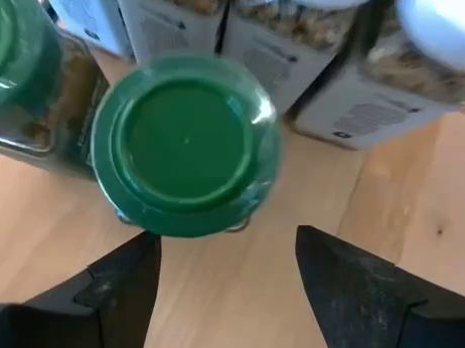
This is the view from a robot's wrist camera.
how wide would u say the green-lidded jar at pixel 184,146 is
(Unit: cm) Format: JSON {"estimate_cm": 4.5}
